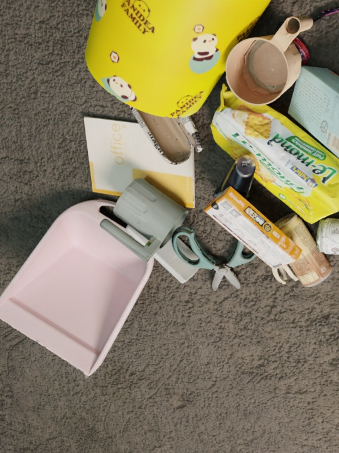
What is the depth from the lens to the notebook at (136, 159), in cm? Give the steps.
Edges: (87, 152), (195, 171)
Actual span across the line of sight ≈ 19.2 cm
Span in the image = √((195 - 87)² + (171 - 152)²) = 110 px
Focal length ≈ 580 px
Depth = focal length · actual span / span in the image = 580 · 19.2 / 110 = 101.2 cm
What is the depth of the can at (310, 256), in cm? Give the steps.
Edges: (279, 219), (319, 284)
Actual span across the line of sight ≈ 12.6 cm
Span in the image = √((319 - 279)² + (284 - 219)²) = 76 px
Depth = focal length · actual span / span in the image = 580 · 12.6 / 76 = 96.2 cm
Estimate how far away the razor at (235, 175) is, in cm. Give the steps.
Edges: (245, 154), (245, 198)
Actual span across the line of sight ≈ 6.8 cm
Span in the image = 198 - 154 = 44 px
Depth = focal length · actual span / span in the image = 580 · 6.8 / 44 = 89.6 cm
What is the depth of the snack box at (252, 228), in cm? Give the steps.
Edges: (215, 197), (291, 262)
Actual span across the line of sight ≈ 15.7 cm
Span in the image = √((291 - 215)² + (262 - 197)²) = 100 px
Depth = focal length · actual span / span in the image = 580 · 15.7 / 100 = 91.1 cm
